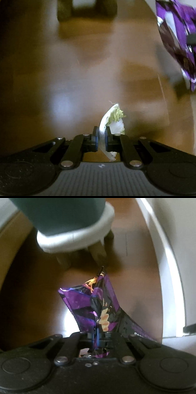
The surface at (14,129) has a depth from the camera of 8.9 inches.
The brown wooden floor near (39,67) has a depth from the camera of 10.1 inches.
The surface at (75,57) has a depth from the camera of 10.6 inches.
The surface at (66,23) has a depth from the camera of 11.1 inches.
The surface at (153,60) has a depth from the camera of 11.4 inches.
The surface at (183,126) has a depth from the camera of 10.6 inches.
